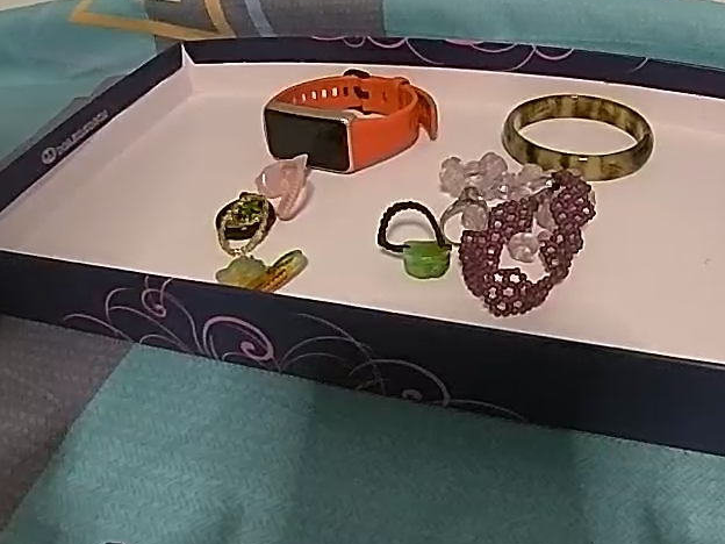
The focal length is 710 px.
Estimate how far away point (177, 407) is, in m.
0.194
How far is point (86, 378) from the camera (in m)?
0.205
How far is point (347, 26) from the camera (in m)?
0.373
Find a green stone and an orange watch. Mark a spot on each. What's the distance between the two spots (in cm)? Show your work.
Green stone: at (424, 257), depth ≈ 22.1 cm
Orange watch: at (353, 121), depth ≈ 26.0 cm
Gap in the image plane ≈ 6.4 cm
Depth gap = 26.0 − 22.1 = 3.9 cm
Distance = √(gap in the image plane² + depth gap²) = √(6.4² + 3.9²) = 7.5 cm
